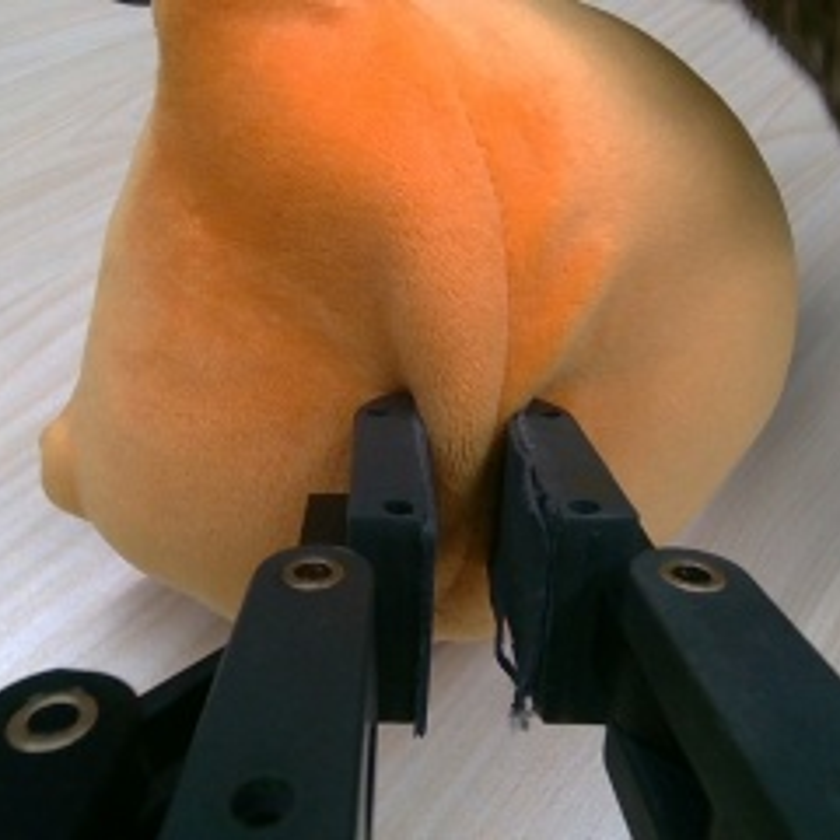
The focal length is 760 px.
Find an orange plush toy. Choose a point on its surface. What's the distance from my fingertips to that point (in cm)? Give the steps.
Where the fingertips would meet: at (457, 471), depth ≈ 11.4 cm
Orange plush toy: at (449, 211), depth ≈ 8.9 cm
Ahead = object depth − fingertip depth = 8.9 − 11.4 = -2.5 cm
Right of the fingertips ≈ -0.3 cm
Down from the fingertips ≈ -3.2 cm
Total distance = √(ahead² + right² + down²) = √((-2.5)² + (-0.3)² + (-3.2)²) = 4.1 cm
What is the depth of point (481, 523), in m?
0.104
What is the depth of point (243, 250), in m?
0.095
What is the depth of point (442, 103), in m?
0.088
